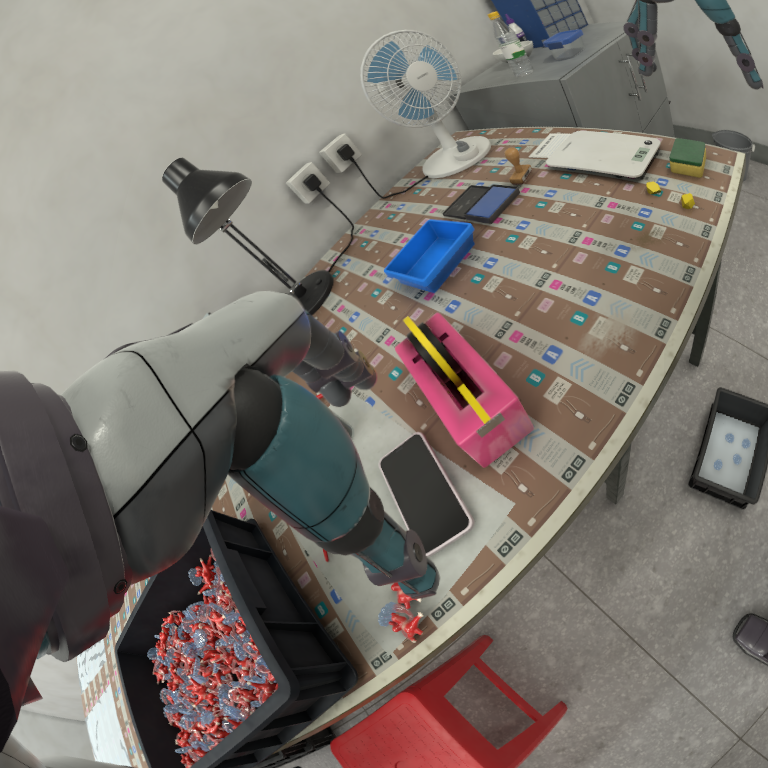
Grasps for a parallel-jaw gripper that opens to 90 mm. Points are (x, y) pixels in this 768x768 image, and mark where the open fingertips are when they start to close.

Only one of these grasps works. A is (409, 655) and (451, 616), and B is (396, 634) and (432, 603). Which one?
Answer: B

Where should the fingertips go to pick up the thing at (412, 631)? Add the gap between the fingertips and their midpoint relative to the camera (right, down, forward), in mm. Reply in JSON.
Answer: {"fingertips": [[405, 603], [418, 645]], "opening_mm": 54, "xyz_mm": [32, 272, 339]}

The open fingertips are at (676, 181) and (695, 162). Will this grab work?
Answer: No

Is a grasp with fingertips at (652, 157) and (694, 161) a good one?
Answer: No

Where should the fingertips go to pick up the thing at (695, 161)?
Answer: [[668, 162], [708, 168]]

